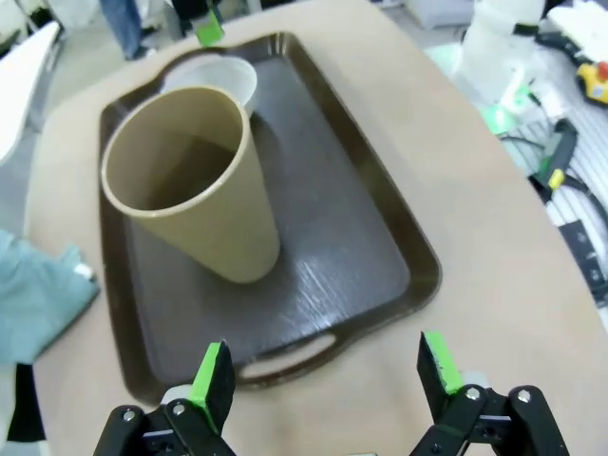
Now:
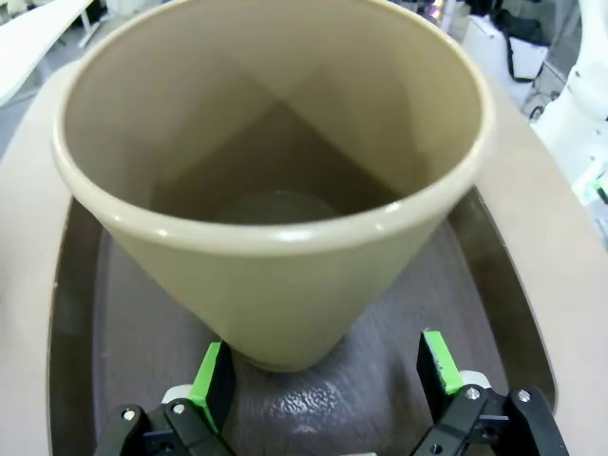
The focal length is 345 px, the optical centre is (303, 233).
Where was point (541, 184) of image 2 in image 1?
[439, 111]
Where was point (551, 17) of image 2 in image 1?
out of view
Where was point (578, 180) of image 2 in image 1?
[506, 91]
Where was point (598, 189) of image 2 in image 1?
[529, 94]
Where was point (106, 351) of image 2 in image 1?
[145, 302]
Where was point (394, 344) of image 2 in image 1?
[318, 254]
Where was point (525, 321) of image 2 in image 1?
[408, 222]
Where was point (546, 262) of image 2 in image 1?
[440, 175]
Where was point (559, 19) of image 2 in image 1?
out of view
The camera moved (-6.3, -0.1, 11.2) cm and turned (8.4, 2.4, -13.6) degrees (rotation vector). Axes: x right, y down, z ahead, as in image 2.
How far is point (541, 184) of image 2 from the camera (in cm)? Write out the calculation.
In image 1: (439, 111)
Lens distortion: too large to triangulate
Estimated depth ≈ 27.4 cm
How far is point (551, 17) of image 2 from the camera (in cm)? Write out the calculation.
In image 1: out of view, so can't triangulate
Estimated depth ≈ 200.4 cm
